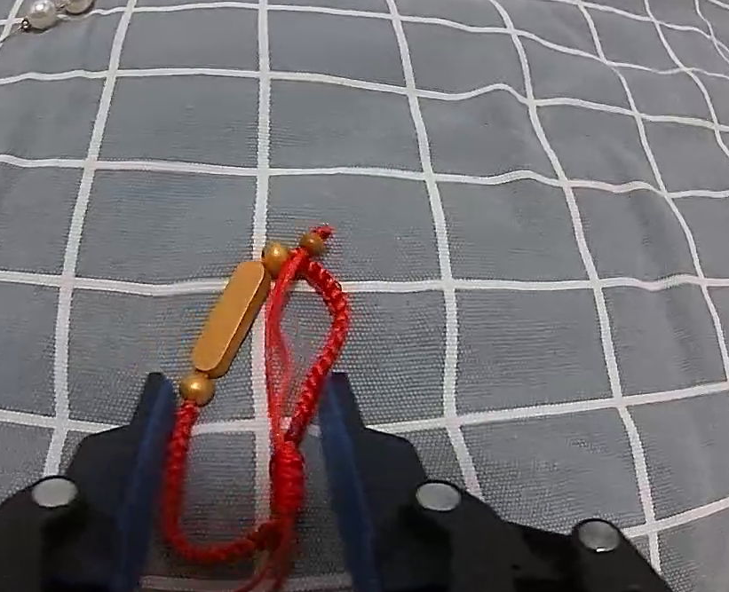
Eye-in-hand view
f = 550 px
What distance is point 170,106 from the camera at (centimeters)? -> Roughly 15.1 centimeters from the viewpoint.
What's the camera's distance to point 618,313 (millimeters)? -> That's 152 millimeters.
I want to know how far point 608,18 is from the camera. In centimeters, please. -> The depth is 22.1 centimeters.
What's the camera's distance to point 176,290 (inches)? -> That's 5.0 inches.
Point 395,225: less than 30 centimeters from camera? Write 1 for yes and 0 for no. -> 1
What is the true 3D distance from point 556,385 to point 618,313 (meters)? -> Roughly 0.035 meters in a straight line.
